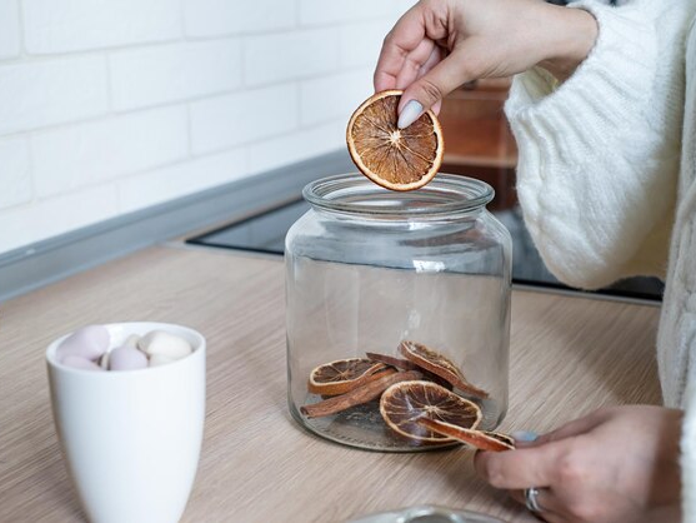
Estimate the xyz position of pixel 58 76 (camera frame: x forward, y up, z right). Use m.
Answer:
(1.19, 0.23, -0.36)

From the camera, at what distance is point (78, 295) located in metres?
1.13

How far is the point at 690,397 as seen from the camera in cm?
56

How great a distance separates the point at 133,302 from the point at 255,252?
0.24 m

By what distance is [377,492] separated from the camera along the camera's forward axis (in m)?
0.67

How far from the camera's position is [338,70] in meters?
1.89

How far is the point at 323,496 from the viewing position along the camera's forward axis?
0.66 metres

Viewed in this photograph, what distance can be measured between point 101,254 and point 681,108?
758mm

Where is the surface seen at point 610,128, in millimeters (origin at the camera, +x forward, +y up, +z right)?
(933, 130, 256)

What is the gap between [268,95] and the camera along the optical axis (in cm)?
167

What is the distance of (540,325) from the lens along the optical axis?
1.03m

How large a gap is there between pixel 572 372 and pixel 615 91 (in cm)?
27

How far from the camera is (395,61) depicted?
95cm

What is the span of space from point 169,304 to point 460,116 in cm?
192

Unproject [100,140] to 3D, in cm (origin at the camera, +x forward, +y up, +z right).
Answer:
(128, 16, -33)

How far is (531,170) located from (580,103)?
0.09m

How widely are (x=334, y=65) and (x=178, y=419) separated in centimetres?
139

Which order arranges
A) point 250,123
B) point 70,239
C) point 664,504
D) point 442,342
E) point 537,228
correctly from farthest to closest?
1. point 250,123
2. point 70,239
3. point 537,228
4. point 442,342
5. point 664,504

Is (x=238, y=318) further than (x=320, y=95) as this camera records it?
No

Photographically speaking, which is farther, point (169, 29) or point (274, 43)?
point (274, 43)

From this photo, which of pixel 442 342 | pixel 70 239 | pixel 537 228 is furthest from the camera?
pixel 70 239

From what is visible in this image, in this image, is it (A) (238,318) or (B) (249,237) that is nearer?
(A) (238,318)

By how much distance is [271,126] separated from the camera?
1687mm
